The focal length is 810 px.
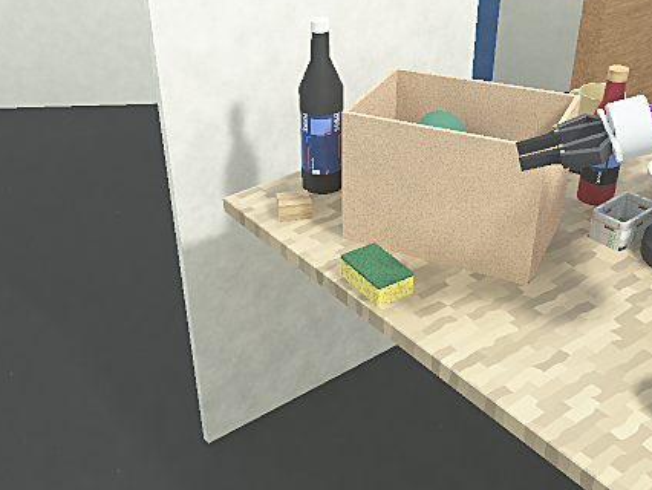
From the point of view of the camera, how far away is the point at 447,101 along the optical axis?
1.316 meters

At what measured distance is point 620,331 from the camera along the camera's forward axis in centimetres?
110.1

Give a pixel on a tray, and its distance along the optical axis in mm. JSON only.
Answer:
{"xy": [623, 212], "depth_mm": 1336}

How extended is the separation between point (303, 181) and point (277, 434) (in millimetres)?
797

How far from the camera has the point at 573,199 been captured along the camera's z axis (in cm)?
139.9

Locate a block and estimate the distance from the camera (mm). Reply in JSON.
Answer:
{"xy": [294, 205], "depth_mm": 1341}

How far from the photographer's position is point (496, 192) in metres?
1.137

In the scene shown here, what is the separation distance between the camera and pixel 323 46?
130.8 cm

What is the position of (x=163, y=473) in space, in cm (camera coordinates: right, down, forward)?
(-38.3, 53.6, 188.1)

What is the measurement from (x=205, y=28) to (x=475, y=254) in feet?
2.151

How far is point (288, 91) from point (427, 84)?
41.0 cm

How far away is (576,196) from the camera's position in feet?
4.617

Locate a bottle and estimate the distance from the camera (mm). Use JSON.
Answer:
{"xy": [320, 115], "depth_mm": 1348}

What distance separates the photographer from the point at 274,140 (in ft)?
5.503

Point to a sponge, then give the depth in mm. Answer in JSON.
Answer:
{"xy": [377, 274], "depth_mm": 1155}

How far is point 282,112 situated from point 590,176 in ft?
2.060

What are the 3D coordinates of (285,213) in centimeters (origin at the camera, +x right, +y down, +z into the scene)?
(-6.8, -5.3, 134.6)

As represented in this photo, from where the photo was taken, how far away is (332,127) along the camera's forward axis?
4.481ft
